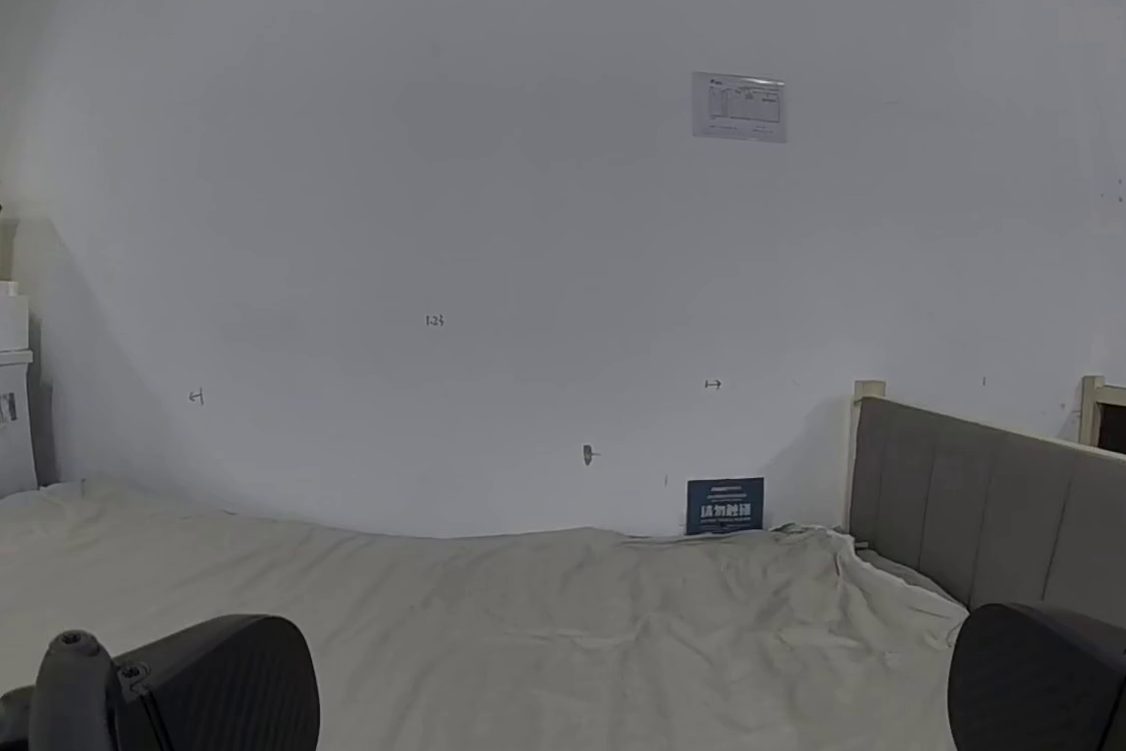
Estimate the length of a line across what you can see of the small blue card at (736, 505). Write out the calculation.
Actual span: about 17.5 cm
Edge pixels: (687, 507), (763, 504)
Apparent span = sqrt((763 - 687)^2 + (507 - 504)^2) = 76 px
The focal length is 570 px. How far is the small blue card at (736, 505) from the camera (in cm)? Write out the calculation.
Depth = focal length * actual span / apparent span = 570 * 17.5 / 76 = 131.2 cm
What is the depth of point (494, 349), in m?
1.194
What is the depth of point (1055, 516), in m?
0.552
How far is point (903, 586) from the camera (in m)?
0.796
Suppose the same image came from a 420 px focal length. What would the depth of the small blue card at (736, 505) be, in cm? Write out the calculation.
Depth = focal length * actual span / apparent span = 420 * 17.5 / 76 = 96.7 cm
